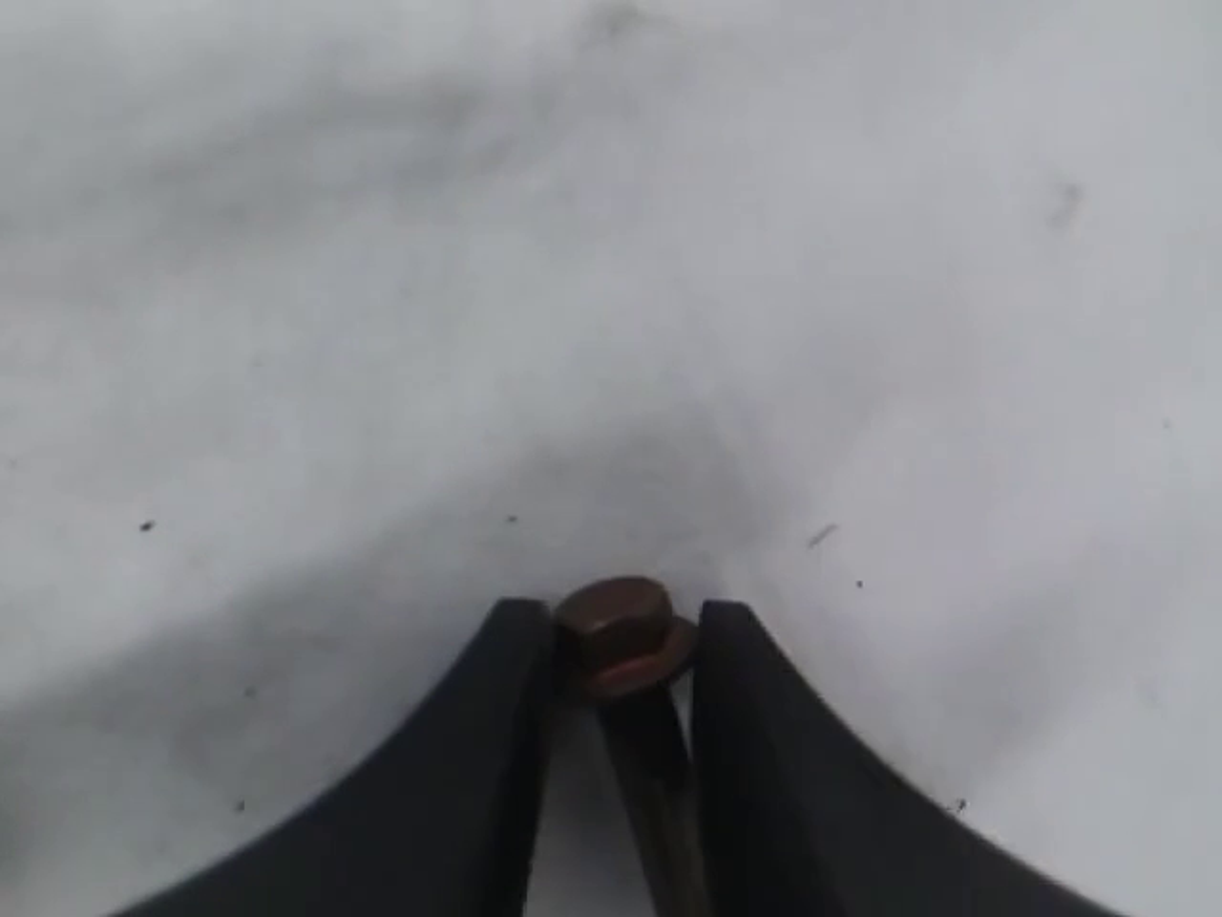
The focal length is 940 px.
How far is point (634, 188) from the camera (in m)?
0.13
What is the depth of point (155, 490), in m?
0.11
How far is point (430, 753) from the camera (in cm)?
8.0
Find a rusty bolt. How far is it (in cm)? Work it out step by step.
Location: (625, 644)
Edge pixels: (560, 657), (680, 617)
Apparent size = √((680 - 560)² + (657 - 617)²) = 126 px
Actual size ≈ 1.6 cm
Distance = focal length × actual size / apparent size = 940 × 1.6 / 126 = 11.9 cm
